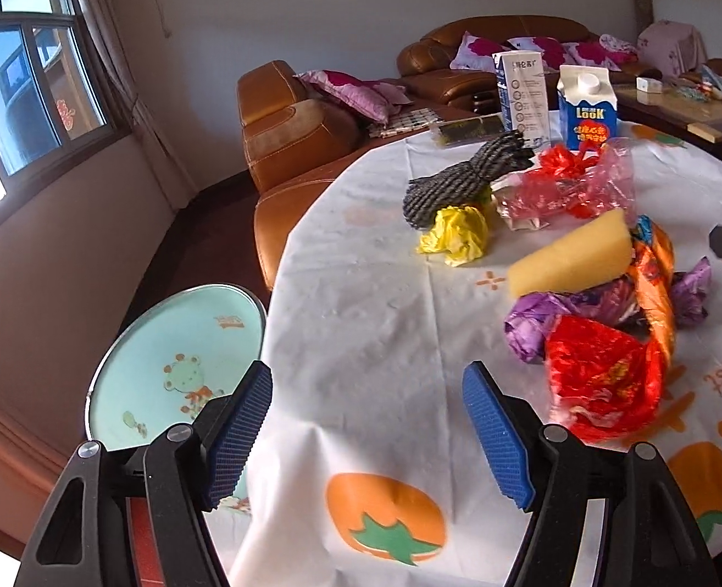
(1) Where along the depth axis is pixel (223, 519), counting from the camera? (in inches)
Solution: 13.7 inches
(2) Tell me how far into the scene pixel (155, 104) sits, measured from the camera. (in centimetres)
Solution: 196.6 centimetres
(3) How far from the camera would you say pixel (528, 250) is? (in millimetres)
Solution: 237 millimetres
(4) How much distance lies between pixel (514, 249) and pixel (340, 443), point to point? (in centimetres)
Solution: 19.2 centimetres
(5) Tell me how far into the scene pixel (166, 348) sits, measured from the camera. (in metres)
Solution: 0.361 metres
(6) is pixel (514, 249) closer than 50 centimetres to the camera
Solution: yes
